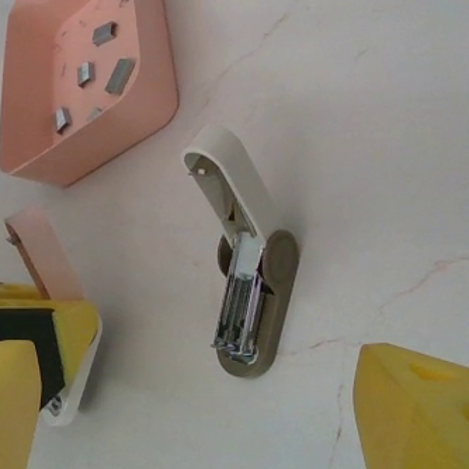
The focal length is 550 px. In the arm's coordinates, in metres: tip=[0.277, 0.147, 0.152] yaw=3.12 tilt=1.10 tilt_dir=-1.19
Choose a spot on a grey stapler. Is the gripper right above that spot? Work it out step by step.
Grey stapler: at (246, 277)
Where the gripper would land: (441, 419)
Offset right in the picture ≈ -0.065 m
Offset up in the picture ≈ 0.059 m
Picture right, in the arm's axes = (cos(yaw), sin(yaw)) = (cos(3.12), sin(3.12)) = (-1.000, 0.022)
Picture up, in the arm's axes = (-sin(yaw), cos(yaw)) = (-0.022, -1.000)
Move = offset right × picture right + offset up × picture up = -0.065 × (-1.000, 0.022) + 0.059 × (-0.022, -1.000) = (0.064, -0.060) m
Target = tip + move = (0.277, 0.147) + (0.064, -0.060) = (0.341, 0.087) m
Distance to move = √(0.064² + (-0.060)²) = 0.088 m
Lined up (within 0.02 m)? 0.088 ≥ 0.02, so no
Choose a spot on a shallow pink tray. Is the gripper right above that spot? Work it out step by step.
Shallow pink tray: at (157, 101)
Where the gripper would land: (441, 419)
Offset right in the picture ≈ -0.120 m
Offset up in the picture ≈ 0.174 m
Picture right, in the arm's axes = (cos(yaw), sin(yaw)) = (cos(3.12), sin(3.12)) = (-1.000, 0.022)
Picture up, in the arm's axes = (-sin(yaw), cos(yaw)) = (-0.022, -1.000)
Move = offset right × picture right + offset up × picture up = -0.120 × (-1.000, 0.022) + 0.174 × (-0.022, -1.000) = (0.116, -0.177) m
Target = tip + move = (0.277, 0.147) + (0.116, -0.177) = (0.393, -0.030) m
Distance to move = √(0.116² + (-0.177)²) = 0.212 m
Lined up (within 0.02 m)? 0.212 ≥ 0.02, so no
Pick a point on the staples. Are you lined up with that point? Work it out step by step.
Staples: at (111, 73)
Where the gripper would land: (441, 419)
Offset right in the picture ≈ -0.175 m
Offset up in the picture ≈ 0.228 m
Picture right, in the arm's axes = (cos(yaw), sin(yaw)) = (cos(3.12), sin(3.12)) = (-1.000, 0.022)
Picture up, in the arm's axes = (-sin(yaw), cos(yaw)) = (-0.022, -1.000)
Move = offset right × picture right + offset up × picture up = -0.175 × (-1.000, 0.022) + 0.228 × (-0.022, -1.000) = (0.170, -0.232) m
Target = tip + move = (0.277, 0.147) + (0.170, -0.232) = (0.447, -0.085) m
Distance to move = √(0.170² + (-0.232)²) = 0.288 m
Lined up (within 0.02 m)? 0.288 ≥ 0.02, so no
